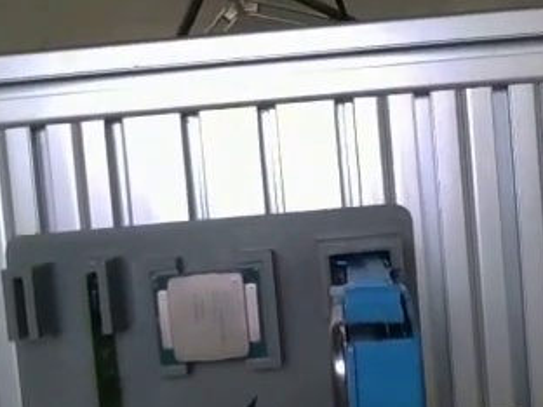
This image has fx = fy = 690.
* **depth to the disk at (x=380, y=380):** 7.6 inches
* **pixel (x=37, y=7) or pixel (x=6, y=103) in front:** pixel (x=6, y=103)
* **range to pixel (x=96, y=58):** 14.2 inches
